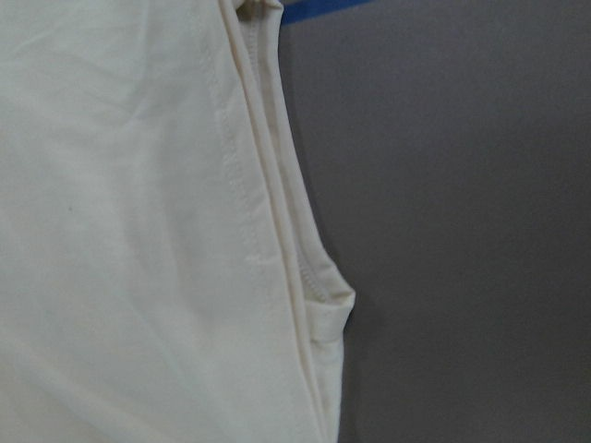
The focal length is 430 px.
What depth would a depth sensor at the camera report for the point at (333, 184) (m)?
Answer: ~0.212 meters.
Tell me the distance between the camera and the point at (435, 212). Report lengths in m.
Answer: ~0.201 meters.
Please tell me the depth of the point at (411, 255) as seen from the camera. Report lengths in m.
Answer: ~0.204 meters.
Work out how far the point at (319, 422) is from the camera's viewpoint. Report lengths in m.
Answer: ~0.207 meters.
